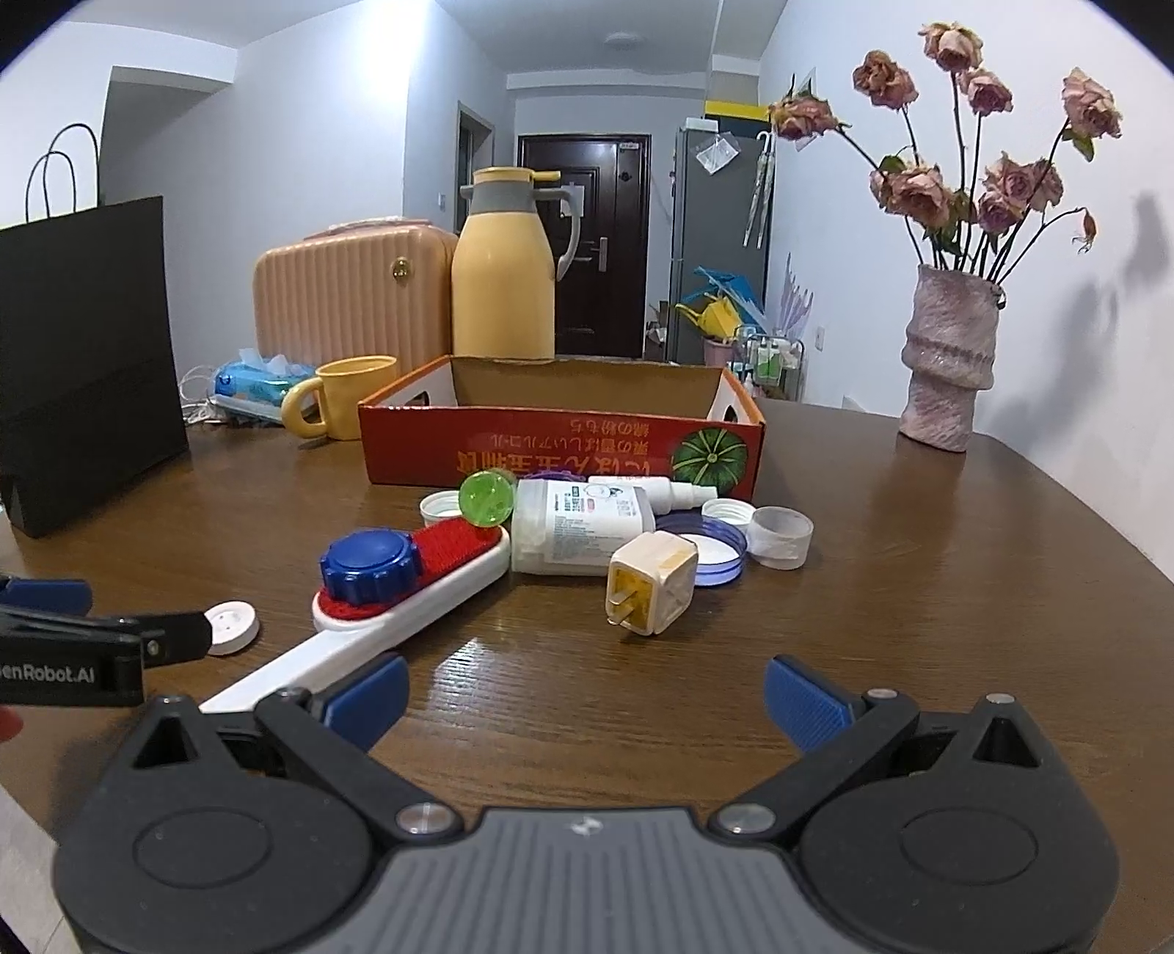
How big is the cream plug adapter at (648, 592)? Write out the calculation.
Actual span ≈ 5.7 cm
Opposite edges: (643, 636), (657, 532)
Apparent span = √((657 − 643)² + (636 − 532)²) = 105 px
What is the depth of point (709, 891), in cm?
4.4
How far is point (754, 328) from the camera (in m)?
2.308
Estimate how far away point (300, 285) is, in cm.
62.5
